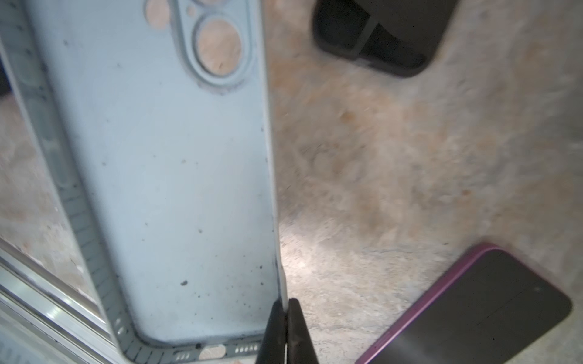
For this image, determine the depth of pixel (x=308, y=298). [inches] Digits only.
6.6

Let me know the depth of pixel (x=387, y=339). [inches] Digits only.
6.4

the depth at pixel (x=502, y=319) in inches? Digits only.
5.7

Give the 3D distance separating pixel (x=289, y=78) and pixel (x=59, y=251). [inches] Digits only.
9.7

